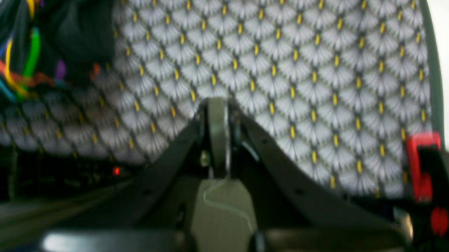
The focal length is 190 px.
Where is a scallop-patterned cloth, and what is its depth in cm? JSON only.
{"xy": [317, 61], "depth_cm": 18.6}
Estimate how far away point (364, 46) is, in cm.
18.4
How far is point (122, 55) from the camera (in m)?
0.200
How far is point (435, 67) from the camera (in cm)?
17.7
